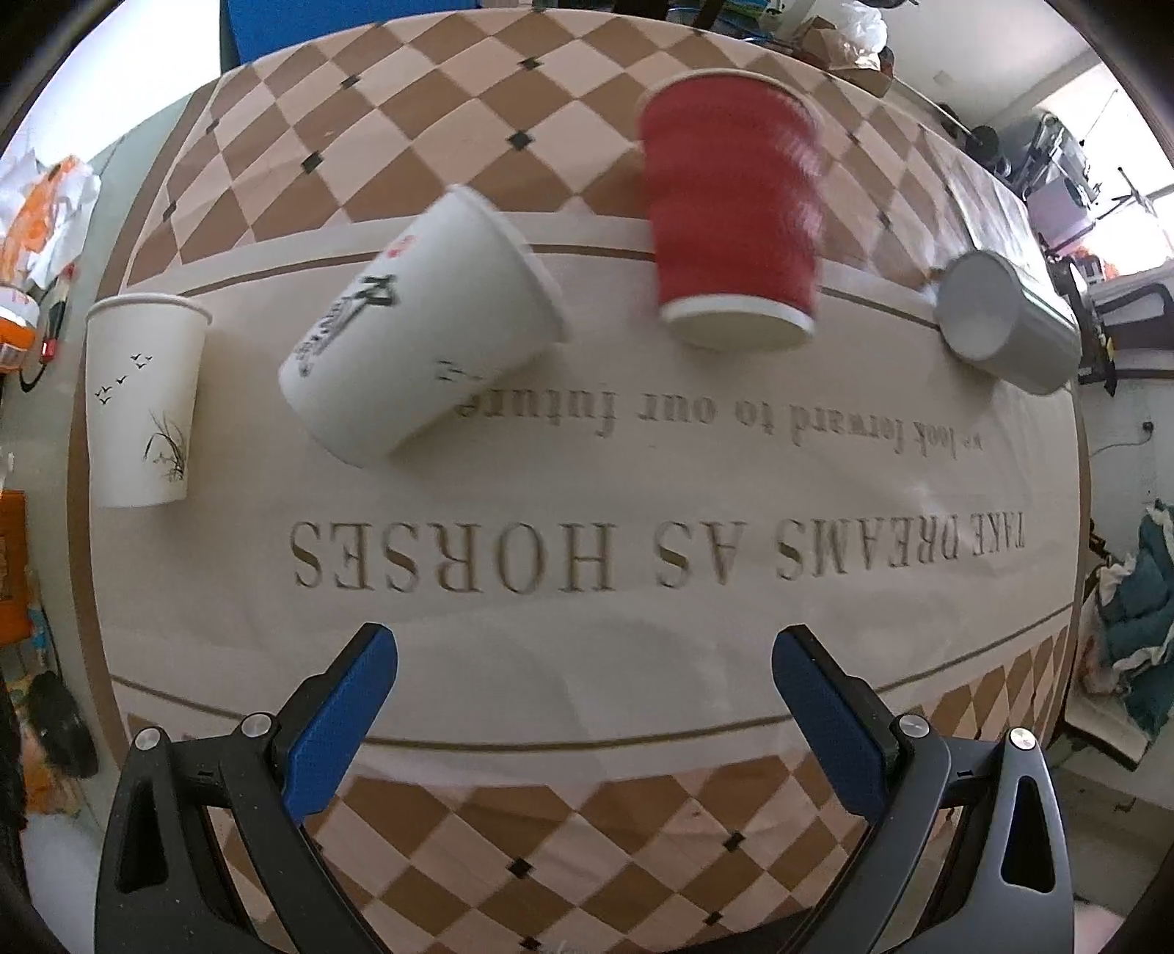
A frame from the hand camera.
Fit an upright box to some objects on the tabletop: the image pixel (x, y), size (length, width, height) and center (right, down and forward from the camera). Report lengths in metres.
- white paper cup: [460, 301]; [0.087, 0.057, 0.072]; [-0.059, -0.043, 0.148] m

